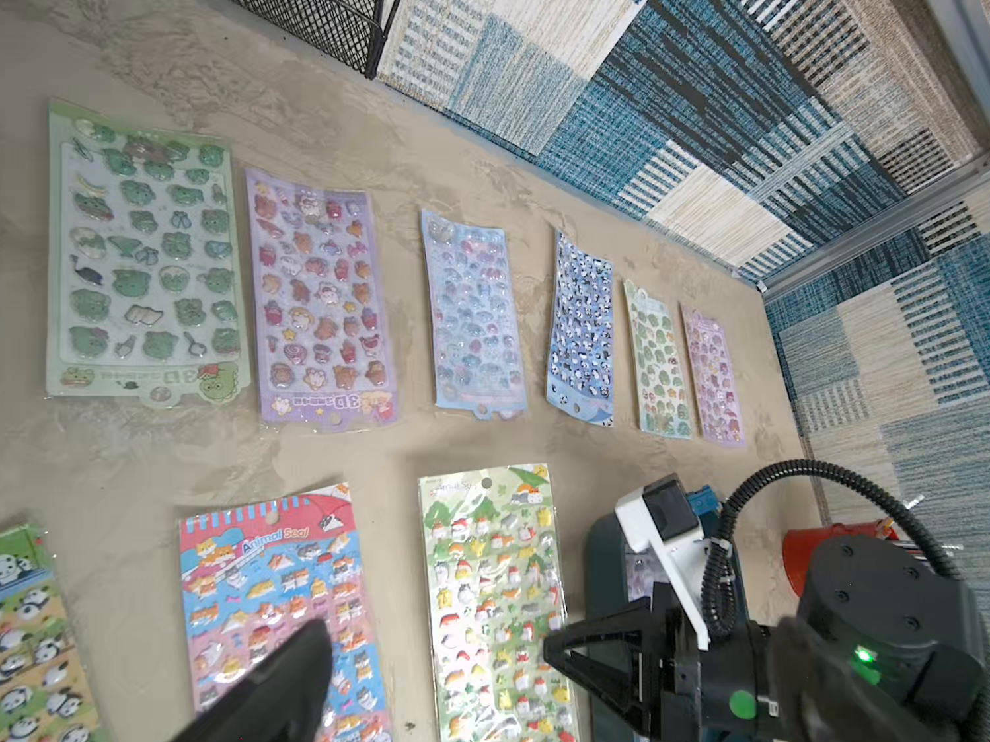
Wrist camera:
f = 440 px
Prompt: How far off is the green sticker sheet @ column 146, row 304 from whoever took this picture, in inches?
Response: 11.2 in

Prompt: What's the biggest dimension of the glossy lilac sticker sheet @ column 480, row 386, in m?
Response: 0.195 m

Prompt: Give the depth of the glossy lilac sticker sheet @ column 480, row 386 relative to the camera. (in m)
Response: 0.412 m

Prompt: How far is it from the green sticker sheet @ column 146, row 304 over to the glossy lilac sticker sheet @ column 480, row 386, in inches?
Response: 9.3 in

